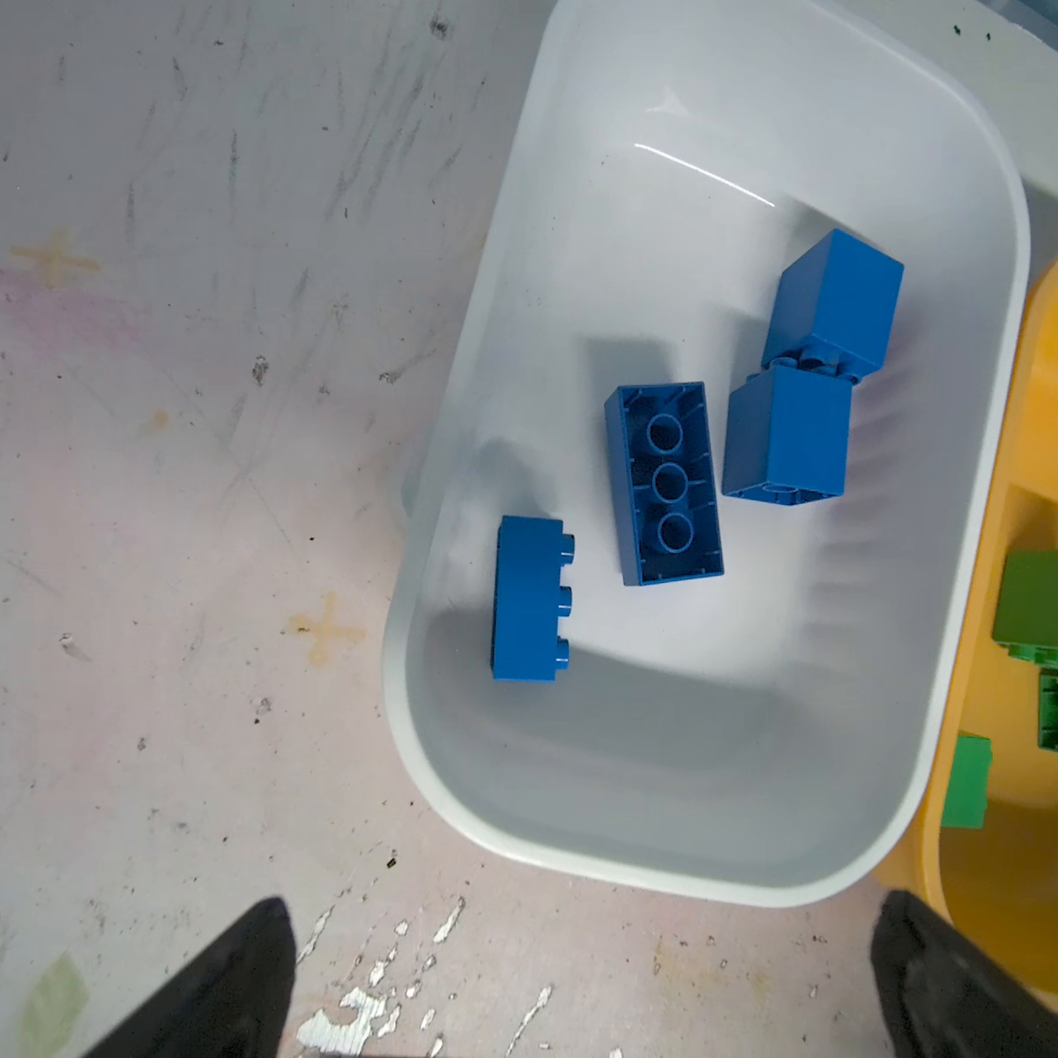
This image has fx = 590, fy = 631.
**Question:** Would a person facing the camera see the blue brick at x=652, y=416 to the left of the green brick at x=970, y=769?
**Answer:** No.

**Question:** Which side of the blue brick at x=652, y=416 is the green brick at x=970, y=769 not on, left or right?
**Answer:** Left.

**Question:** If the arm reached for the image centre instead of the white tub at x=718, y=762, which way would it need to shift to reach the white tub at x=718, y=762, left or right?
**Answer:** Right.

